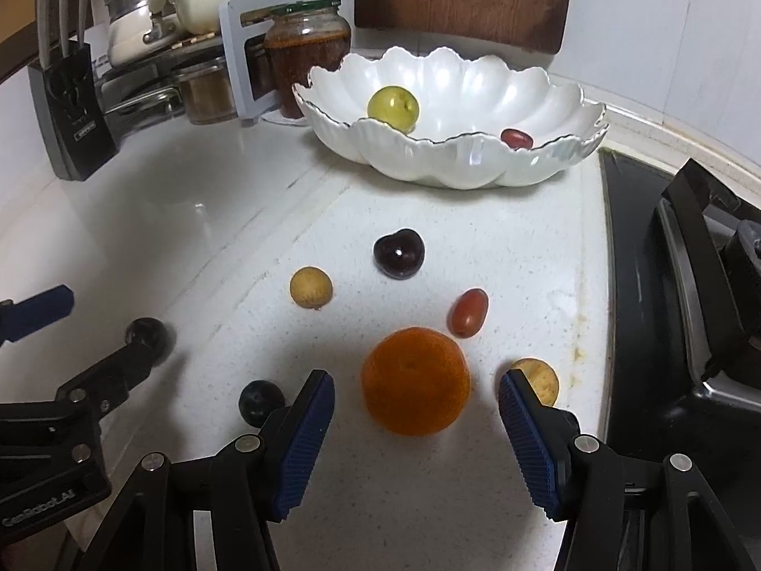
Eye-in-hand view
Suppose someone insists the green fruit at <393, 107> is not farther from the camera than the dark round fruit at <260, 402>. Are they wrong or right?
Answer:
wrong
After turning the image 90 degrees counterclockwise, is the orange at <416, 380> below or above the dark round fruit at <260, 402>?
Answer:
above
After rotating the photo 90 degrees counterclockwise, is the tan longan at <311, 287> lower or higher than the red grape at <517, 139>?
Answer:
lower
